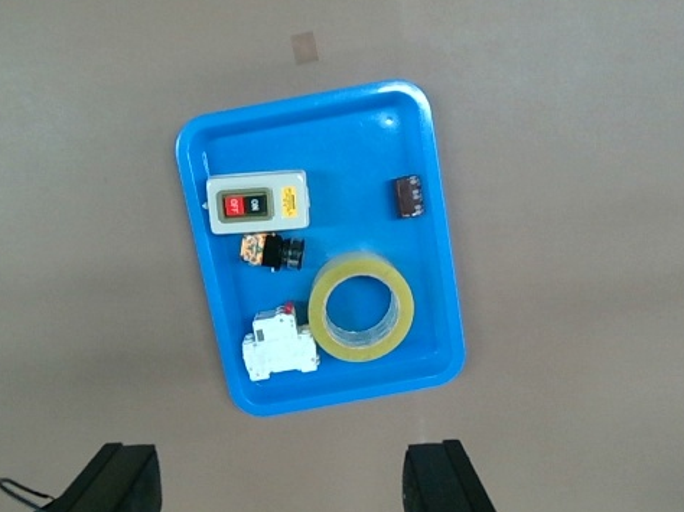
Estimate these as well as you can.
distance from camera to the blue tray at 349,140? Answer: 59.8 centimeters.
In this picture, how far from the camera is the tape at 361,309? Answer: 63.5 centimeters.
How far off is the spot at pixel 674,385 from whoever took this picture? Answer: 67.3 centimeters.
